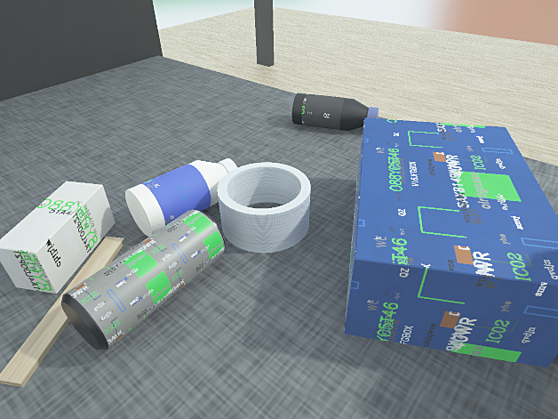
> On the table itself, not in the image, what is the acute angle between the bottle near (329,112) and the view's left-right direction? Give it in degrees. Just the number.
19
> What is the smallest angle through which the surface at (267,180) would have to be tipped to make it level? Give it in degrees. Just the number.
90
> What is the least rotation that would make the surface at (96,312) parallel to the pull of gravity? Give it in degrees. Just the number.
48
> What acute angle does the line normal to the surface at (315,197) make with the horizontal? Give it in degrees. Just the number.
90
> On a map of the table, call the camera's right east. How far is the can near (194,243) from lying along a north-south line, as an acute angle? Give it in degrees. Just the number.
37
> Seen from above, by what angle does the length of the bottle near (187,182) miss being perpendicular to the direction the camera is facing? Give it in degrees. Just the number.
43
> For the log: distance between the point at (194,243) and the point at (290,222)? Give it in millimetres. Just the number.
94
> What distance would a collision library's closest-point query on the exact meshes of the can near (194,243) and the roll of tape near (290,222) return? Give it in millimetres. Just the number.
20
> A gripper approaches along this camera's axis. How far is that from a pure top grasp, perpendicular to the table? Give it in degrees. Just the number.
53
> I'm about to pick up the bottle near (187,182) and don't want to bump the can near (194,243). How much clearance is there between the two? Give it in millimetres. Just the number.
21
